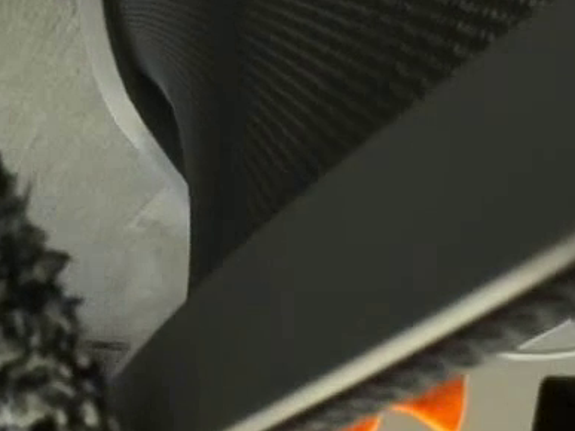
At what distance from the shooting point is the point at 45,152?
85.50 inches

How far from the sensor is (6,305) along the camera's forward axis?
150 millimetres

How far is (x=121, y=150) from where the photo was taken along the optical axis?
221.2cm

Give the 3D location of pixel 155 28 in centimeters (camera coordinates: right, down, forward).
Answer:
(-4.9, -6.9, 40.6)

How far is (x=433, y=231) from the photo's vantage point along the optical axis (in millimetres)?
124

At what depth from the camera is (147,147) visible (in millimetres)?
537

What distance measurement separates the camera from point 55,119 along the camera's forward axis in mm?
2083

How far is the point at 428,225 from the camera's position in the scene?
125mm

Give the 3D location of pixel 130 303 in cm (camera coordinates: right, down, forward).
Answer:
(-41.6, 23.4, 287.6)

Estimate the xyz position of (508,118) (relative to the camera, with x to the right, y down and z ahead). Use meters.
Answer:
(0.022, -0.010, 0.120)

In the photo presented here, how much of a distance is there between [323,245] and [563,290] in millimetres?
34

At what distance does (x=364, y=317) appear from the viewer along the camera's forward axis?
0.129m

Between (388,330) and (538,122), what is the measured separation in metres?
0.027

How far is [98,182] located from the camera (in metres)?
2.306
